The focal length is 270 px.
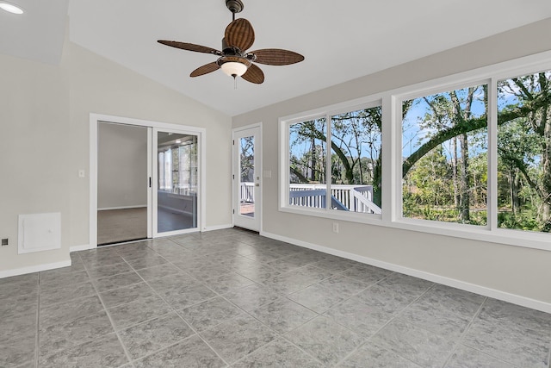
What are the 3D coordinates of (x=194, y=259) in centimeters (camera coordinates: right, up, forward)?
(-113, -105, 374)

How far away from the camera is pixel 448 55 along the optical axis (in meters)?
2.84

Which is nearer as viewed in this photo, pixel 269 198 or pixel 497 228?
pixel 497 228

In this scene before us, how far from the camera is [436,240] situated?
2959mm

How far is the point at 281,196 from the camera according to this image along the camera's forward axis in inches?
191

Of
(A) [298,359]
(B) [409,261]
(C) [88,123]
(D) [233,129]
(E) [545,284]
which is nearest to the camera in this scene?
(A) [298,359]

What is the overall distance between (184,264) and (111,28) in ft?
10.7

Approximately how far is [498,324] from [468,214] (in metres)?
1.11

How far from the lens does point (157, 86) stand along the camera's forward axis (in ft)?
16.1

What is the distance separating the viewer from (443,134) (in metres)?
3.05

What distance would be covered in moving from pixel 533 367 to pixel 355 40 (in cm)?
311

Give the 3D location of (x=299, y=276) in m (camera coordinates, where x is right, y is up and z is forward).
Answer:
(0.28, -1.08, 3.15)

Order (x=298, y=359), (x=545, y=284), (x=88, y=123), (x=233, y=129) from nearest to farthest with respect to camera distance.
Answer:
1. (x=298, y=359)
2. (x=545, y=284)
3. (x=88, y=123)
4. (x=233, y=129)

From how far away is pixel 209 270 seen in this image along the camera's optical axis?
10.9 ft

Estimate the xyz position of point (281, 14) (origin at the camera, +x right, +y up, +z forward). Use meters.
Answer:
(0.07, 1.77, 2.80)

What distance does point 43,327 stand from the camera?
6.82 feet

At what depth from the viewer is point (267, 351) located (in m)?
1.81

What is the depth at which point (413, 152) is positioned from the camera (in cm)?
328

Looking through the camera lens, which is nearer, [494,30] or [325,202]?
[494,30]

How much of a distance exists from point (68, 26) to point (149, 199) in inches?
109

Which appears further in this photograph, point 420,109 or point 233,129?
point 233,129

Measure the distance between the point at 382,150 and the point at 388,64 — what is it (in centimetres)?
103

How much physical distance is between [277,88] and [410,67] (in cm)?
199
